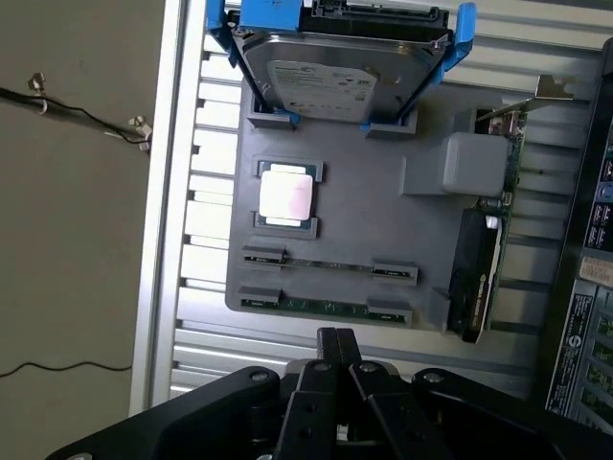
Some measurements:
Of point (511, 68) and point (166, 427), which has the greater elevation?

point (166, 427)

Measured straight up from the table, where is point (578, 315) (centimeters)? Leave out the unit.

1.9

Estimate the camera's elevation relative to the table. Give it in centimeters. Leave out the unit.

33.4

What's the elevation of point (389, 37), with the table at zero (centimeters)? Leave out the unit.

15.9

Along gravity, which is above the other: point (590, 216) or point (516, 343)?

point (590, 216)

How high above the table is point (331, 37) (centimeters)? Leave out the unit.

15.7

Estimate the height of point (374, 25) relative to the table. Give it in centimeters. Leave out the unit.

15.9

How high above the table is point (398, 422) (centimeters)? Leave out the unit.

25.9

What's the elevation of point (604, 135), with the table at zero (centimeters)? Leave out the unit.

2.2

